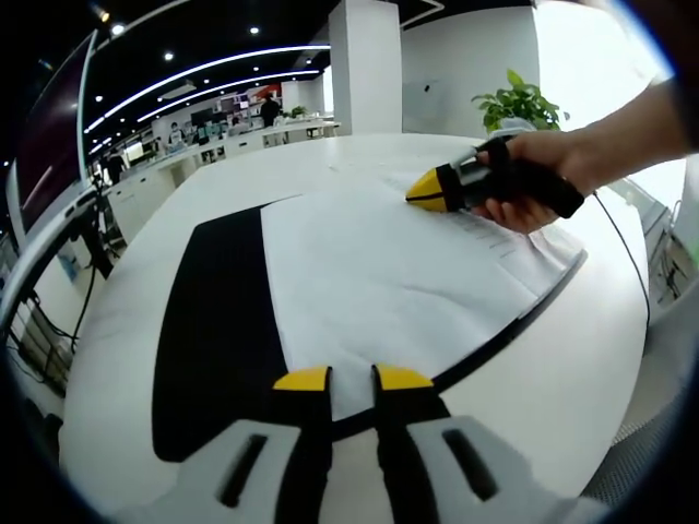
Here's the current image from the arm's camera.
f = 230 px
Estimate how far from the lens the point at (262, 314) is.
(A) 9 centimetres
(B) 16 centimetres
(B)
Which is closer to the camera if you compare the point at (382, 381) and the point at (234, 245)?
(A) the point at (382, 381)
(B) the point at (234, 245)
(A)
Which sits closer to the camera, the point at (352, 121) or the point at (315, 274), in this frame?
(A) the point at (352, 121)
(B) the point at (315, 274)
(B)
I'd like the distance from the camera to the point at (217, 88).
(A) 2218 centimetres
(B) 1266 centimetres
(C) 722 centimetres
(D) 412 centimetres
(D)
